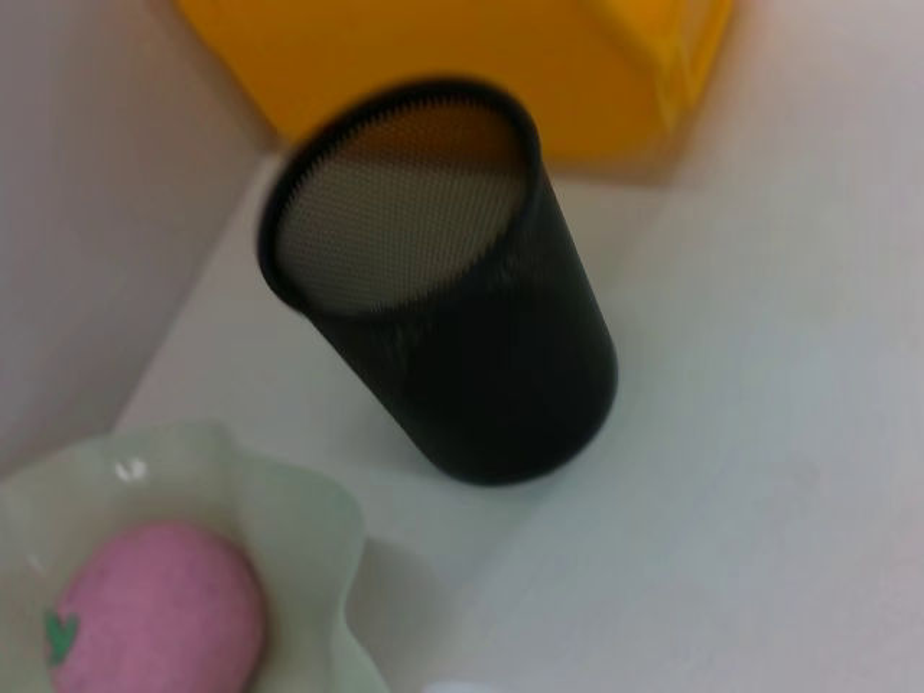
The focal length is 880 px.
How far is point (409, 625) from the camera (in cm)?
27.7
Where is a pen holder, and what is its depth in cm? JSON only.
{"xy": [446, 319], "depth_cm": 21.7}
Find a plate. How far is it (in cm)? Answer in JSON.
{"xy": [289, 507], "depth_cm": 25.8}
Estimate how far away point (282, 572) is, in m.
0.271
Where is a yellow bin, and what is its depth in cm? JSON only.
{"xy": [477, 58], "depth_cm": 31.5}
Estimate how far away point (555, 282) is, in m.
0.239
